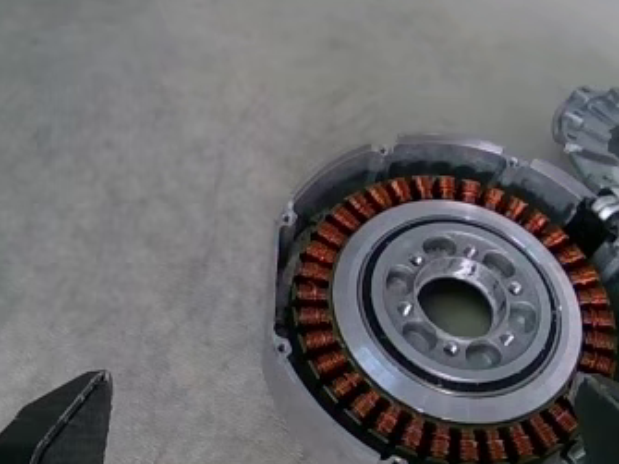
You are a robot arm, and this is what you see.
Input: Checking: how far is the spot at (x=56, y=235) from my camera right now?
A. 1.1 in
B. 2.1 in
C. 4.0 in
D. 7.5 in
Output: D
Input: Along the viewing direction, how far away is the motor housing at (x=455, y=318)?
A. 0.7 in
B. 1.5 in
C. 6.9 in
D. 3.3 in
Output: C
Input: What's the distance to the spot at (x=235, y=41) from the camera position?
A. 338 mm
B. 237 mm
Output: B
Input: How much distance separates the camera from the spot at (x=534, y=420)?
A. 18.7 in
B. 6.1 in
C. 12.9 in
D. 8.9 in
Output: B
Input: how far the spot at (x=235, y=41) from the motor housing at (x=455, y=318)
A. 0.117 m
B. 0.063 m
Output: A
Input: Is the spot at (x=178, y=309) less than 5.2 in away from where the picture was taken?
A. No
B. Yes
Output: A
